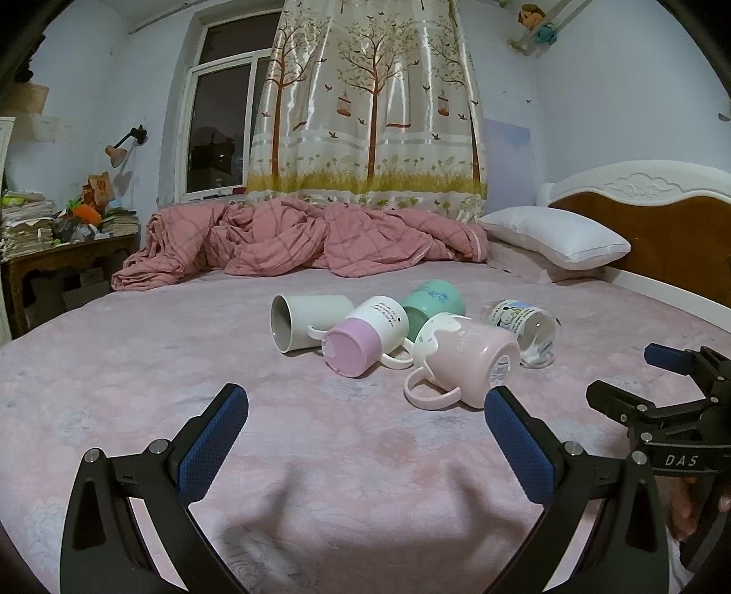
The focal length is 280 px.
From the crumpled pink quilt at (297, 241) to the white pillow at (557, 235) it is thirty-six inches.
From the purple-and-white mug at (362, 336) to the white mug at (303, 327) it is three inches.
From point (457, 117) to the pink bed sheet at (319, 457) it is fifty-eight inches.
